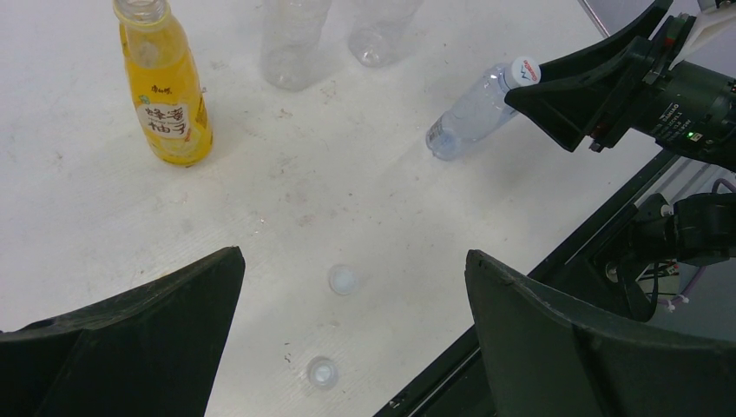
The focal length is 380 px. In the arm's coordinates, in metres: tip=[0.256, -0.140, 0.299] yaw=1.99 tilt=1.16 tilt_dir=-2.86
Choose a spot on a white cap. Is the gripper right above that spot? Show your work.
White cap: pixel (522, 74)
Where the gripper would land: (285, 290)
Offset right in the picture ≈ 0.192 m
Offset up in the picture ≈ 0.195 m
Picture right, in the arm's axes = (cos(yaw), sin(yaw)) = (cos(1.99), sin(1.99)) = (-0.407, 0.913)
Picture up, in the arm's axes = (-sin(yaw), cos(yaw)) = (-0.913, -0.407)
Move = offset right * picture right + offset up * picture up = 0.192 * (-0.407, 0.913) + 0.195 * (-0.913, -0.407) = (-0.256, 0.096) m
Target = tip + move = (0.256, -0.140) + (-0.256, 0.096) = (0.000, -0.044) m
Distance to move = sqrt((-0.256)^2 + 0.096^2) = 0.273 m
Lined up (within 0.02 m)? 0.273 >= 0.02, so no
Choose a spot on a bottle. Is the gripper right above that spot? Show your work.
Bottle: pixel (160, 62)
Where the gripper would land: (285, 290)
Offset right in the picture ≈ -0.111 m
Offset up in the picture ≈ 0.144 m
Picture right, in the arm's axes = (cos(yaw), sin(yaw)) = (cos(1.99), sin(1.99)) = (-0.407, 0.913)
Picture up, in the arm's axes = (-sin(yaw), cos(yaw)) = (-0.913, -0.407)
Move = offset right * picture right + offset up * picture up = -0.111 * (-0.407, 0.913) + 0.144 * (-0.913, -0.407) = (-0.086, -0.160) m
Target = tip + move = (0.256, -0.140) + (-0.086, -0.160) = (0.170, -0.300) m
Distance to move = sqrt((-0.086)^2 + (-0.160)^2) = 0.182 m
Lined up (within 0.02 m)? 0.182 >= 0.02, so no
